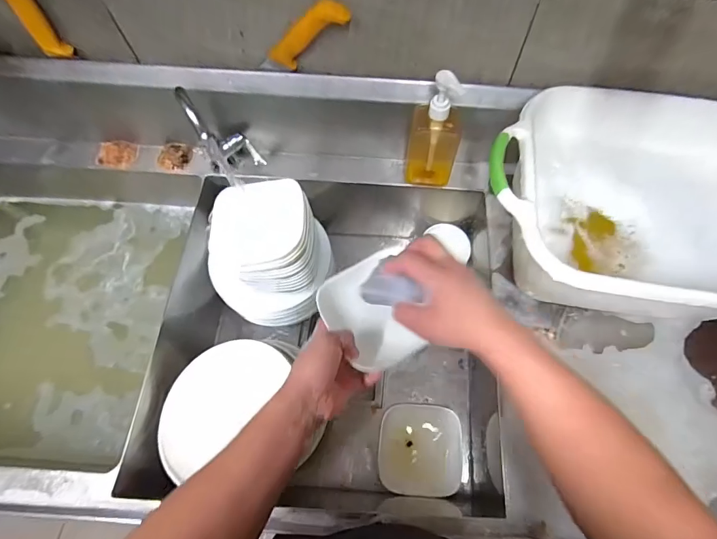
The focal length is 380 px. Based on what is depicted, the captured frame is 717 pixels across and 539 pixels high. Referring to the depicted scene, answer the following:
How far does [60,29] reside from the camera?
621mm

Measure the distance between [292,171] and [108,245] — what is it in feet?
1.41

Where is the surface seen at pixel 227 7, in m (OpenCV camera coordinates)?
(-0.183, -0.373, 0.564)

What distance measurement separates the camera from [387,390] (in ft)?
2.55

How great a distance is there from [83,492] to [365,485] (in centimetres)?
42.8

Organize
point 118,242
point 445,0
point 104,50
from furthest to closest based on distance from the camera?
point 118,242 > point 104,50 > point 445,0

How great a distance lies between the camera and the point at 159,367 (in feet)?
2.15

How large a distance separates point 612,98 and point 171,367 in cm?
86.6

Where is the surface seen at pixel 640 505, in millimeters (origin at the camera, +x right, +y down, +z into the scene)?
(219, 182, 277)

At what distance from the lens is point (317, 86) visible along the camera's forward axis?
2.021 feet

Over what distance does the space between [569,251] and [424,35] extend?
0.39 metres

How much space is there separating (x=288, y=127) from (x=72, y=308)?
0.57 metres

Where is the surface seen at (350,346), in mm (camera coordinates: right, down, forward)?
(-7, 94, 469)

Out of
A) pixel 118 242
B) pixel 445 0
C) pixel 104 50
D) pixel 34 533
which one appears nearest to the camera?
pixel 445 0

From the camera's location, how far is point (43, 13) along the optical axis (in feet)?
1.95

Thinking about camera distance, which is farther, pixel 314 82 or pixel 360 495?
pixel 360 495

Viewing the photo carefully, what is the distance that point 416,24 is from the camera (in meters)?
0.55

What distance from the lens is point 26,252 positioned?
2.835 ft

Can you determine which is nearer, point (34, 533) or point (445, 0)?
point (445, 0)

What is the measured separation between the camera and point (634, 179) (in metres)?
0.59

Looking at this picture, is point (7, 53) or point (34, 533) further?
point (34, 533)

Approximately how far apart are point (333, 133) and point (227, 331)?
0.48 meters

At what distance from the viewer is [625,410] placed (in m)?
0.55
